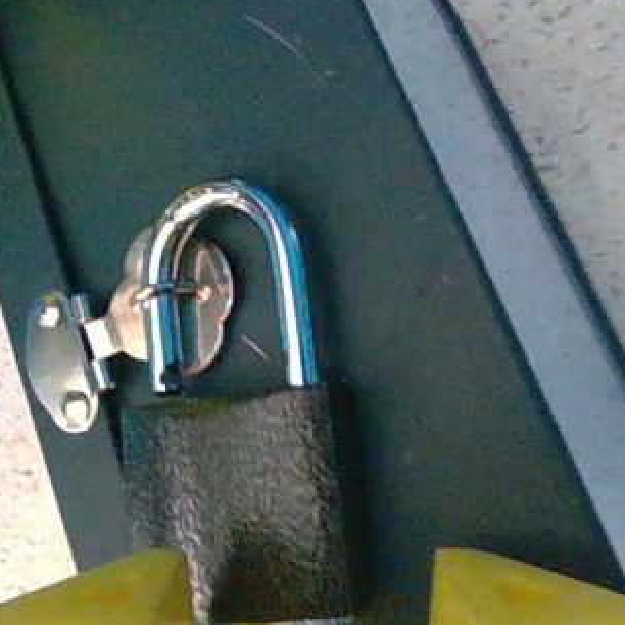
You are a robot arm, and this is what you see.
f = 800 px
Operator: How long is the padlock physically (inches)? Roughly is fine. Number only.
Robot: 2
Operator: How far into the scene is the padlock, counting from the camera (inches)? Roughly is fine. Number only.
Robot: 4
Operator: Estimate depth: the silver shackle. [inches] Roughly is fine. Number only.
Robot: 4
